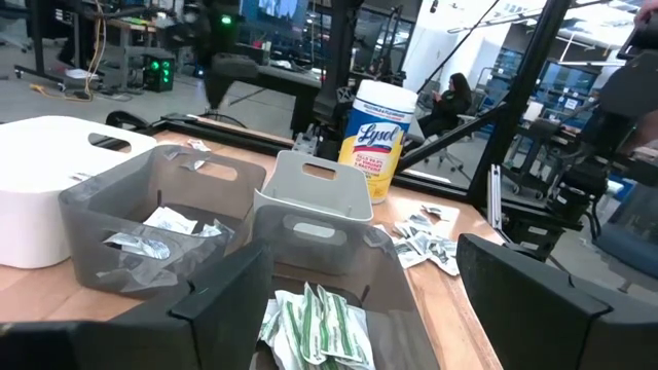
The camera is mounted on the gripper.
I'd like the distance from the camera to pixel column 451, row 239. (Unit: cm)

around 56.7 centimeters

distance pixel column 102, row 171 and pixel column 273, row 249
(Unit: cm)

around 18.8 centimeters

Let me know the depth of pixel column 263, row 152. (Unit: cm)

around 74.5 centimeters

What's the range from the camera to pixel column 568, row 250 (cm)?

around 281.4 centimeters

